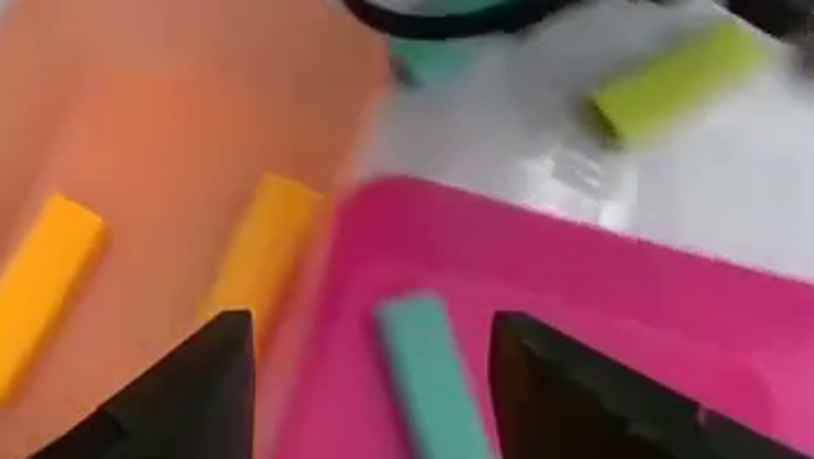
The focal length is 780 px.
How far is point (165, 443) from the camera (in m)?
0.07
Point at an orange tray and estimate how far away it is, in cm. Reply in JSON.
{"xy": [168, 80], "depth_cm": 33.2}
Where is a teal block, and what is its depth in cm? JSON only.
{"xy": [449, 441], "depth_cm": 26.7}
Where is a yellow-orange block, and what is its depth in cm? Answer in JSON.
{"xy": [20, 311], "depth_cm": 28.2}
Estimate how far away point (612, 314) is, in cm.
29.4
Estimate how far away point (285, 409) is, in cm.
25.8
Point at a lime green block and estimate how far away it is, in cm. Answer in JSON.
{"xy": [671, 84], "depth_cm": 31.9}
